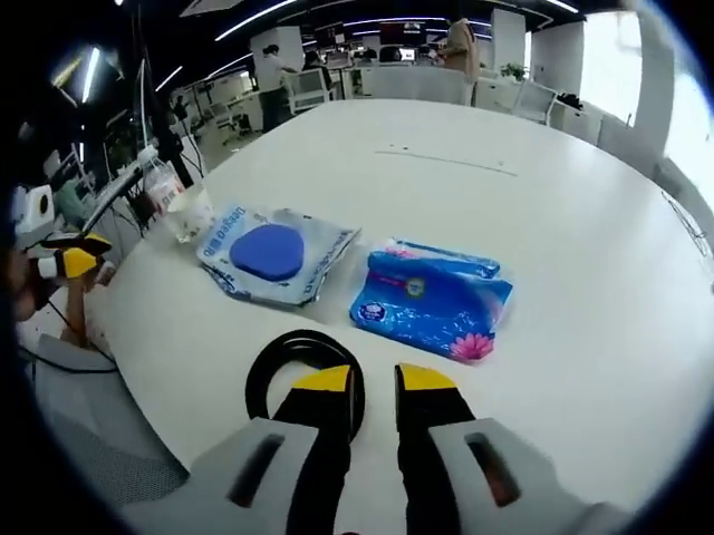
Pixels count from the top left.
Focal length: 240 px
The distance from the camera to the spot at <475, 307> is 188 millimeters.
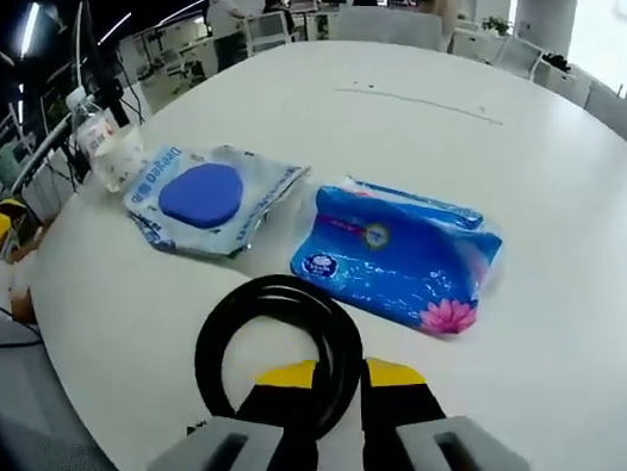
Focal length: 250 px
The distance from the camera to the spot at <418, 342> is 136 millimeters.
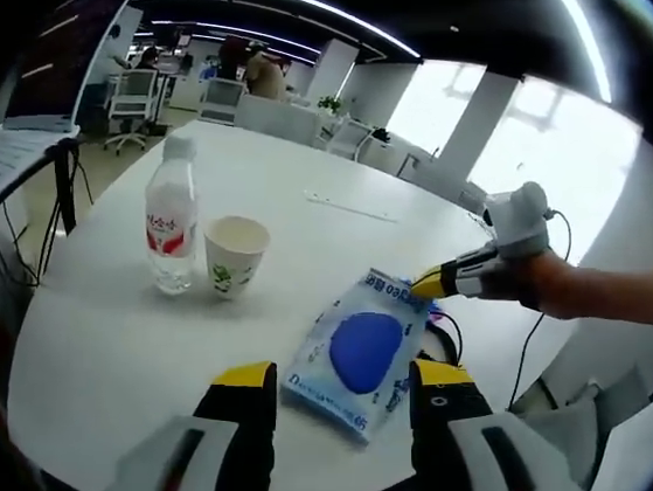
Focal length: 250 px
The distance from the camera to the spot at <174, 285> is 240 millimeters.
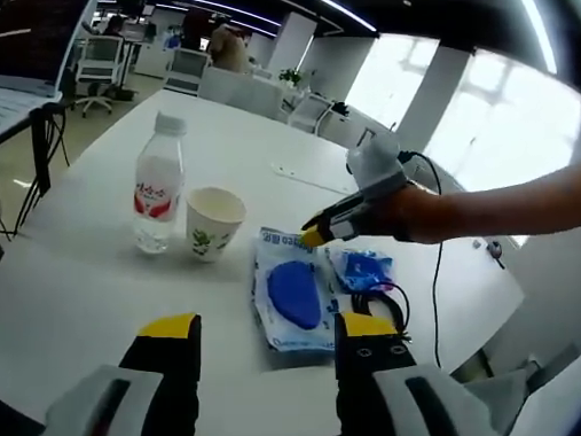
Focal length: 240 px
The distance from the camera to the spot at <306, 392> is 219 millimeters.
